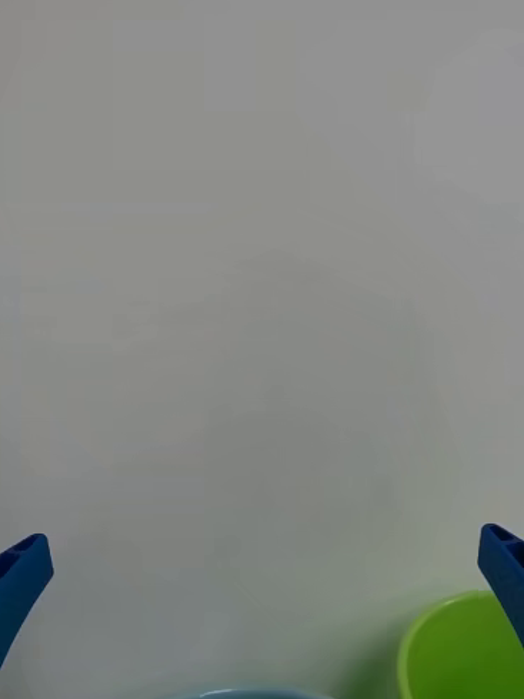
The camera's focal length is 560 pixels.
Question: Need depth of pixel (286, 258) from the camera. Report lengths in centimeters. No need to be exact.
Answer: 23 cm.

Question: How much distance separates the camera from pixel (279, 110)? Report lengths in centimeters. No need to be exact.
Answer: 22 cm.

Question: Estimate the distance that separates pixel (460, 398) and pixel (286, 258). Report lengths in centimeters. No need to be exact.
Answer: 13 cm.

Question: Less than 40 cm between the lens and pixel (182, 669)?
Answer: Yes.

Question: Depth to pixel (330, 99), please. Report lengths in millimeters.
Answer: 229 mm.

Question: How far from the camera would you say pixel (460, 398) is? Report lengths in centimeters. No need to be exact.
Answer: 29 cm.

